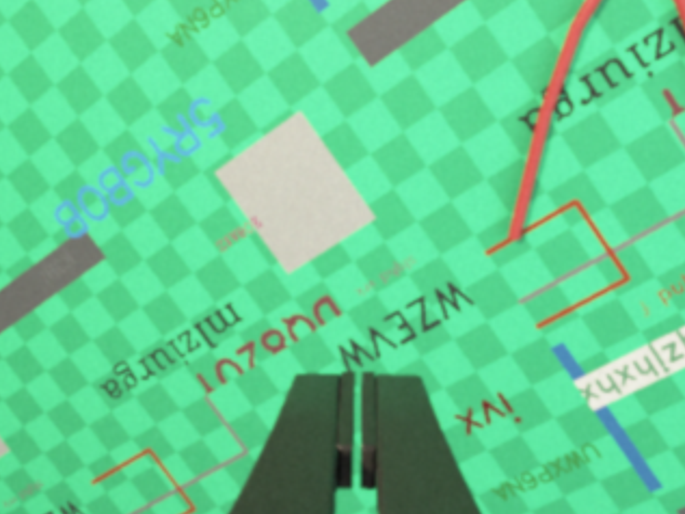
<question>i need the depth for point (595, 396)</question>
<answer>Approx. 48.1 cm</answer>
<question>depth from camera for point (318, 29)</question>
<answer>Approx. 45.4 cm</answer>
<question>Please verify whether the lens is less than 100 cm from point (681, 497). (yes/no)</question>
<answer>Yes</answer>
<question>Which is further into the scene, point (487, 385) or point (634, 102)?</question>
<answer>Point (487, 385)</answer>
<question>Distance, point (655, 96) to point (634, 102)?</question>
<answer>Approx. 1.0 cm</answer>
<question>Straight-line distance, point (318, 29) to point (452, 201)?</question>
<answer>Approx. 11.3 cm</answer>
